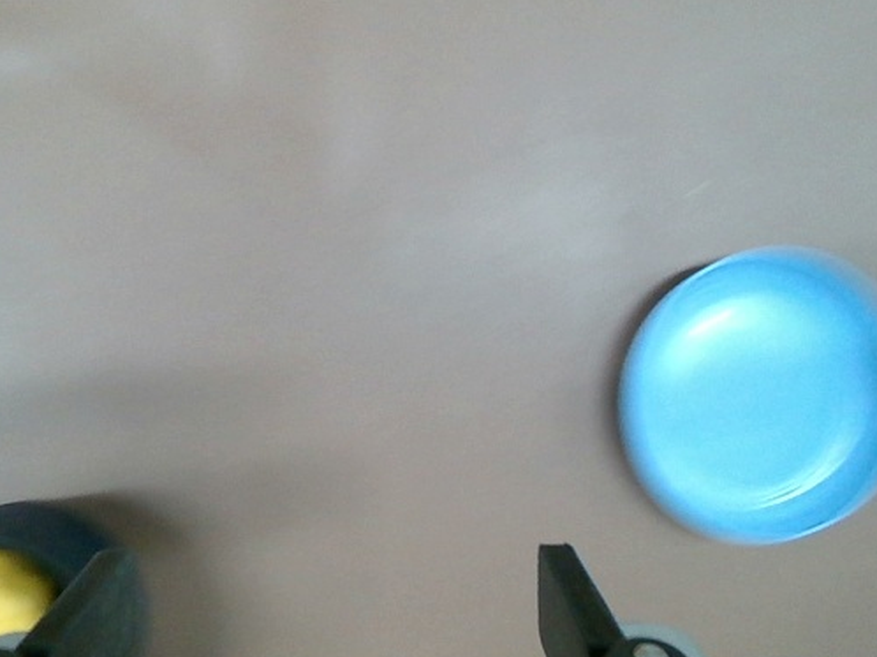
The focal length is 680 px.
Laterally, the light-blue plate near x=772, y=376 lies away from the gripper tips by 0.291 metres to the right.
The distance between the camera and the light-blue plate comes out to 0.482 metres.
